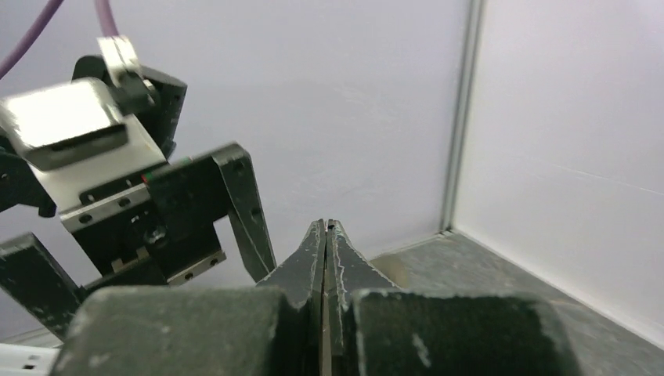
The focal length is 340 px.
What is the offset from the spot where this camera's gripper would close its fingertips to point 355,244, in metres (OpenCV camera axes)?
(0.064, 0.123, 0.701)

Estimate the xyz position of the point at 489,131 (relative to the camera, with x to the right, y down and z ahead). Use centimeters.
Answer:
(37.7, -13.5, 79.7)

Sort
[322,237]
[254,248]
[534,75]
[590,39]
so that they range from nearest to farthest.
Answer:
1. [322,237]
2. [254,248]
3. [590,39]
4. [534,75]

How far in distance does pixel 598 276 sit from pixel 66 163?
81.8 cm

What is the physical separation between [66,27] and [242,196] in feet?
1.498

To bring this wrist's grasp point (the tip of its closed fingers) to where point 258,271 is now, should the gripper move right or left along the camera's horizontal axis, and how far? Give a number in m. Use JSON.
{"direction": "left", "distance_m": 0.048}

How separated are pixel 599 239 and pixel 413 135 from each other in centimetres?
42.0

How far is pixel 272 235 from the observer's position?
733 millimetres

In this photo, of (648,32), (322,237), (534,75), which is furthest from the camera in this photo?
(534,75)

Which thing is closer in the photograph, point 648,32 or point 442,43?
point 648,32

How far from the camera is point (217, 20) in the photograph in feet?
1.796

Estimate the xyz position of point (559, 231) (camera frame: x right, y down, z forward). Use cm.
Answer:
(47.1, 8.7, 69.1)

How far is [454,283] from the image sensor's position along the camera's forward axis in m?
0.699

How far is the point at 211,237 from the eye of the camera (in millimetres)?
241

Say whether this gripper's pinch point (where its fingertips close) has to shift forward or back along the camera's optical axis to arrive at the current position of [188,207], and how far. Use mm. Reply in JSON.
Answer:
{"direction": "forward", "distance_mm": 61}

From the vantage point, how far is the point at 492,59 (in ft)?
2.493

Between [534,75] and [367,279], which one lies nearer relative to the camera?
[367,279]

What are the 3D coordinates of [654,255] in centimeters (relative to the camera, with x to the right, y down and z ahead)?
(54.0, 11.1, 56.0)

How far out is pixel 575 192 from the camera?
65.3 cm

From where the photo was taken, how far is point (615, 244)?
60.7cm

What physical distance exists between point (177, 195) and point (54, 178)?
6.0 centimetres

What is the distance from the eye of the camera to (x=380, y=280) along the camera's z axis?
8.3 centimetres

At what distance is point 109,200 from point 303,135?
0.517 m

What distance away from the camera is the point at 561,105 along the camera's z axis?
648 millimetres

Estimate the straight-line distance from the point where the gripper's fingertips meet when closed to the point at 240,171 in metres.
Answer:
0.086

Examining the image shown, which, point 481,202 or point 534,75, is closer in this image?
point 534,75

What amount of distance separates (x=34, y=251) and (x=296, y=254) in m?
0.137
